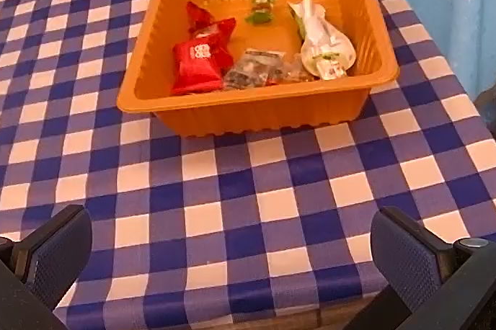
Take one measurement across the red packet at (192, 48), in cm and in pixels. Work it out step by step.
Real span ≈ 5.3 cm
Edges: (173, 47), (229, 51)
Apparent span = √((229 - 173)² + (51 - 47)²) = 56 px
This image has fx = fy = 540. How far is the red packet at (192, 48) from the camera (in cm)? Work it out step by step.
Distance from the camera = focal length · real span / apparent span = 540 · 5.3 / 56 = 51.1 cm
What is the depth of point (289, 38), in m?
0.55
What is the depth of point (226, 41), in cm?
52.8
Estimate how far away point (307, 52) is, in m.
0.48
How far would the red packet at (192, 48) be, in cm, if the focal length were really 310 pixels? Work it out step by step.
Distance from the camera = focal length · real span / apparent span = 310 · 5.3 / 56 = 29.3 cm
